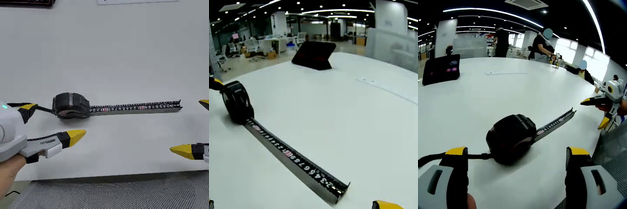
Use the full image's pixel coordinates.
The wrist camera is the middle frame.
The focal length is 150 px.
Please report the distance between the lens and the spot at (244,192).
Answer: 15.2 centimeters or so.
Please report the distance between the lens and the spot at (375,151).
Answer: 22.3 centimeters or so.
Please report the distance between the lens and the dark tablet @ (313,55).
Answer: 69.3 centimeters or so.
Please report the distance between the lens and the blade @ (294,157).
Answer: 20.2 centimeters or so.
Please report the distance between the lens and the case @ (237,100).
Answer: 27.4 centimeters or so.
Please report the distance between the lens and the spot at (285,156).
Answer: 20.1 centimeters or so.
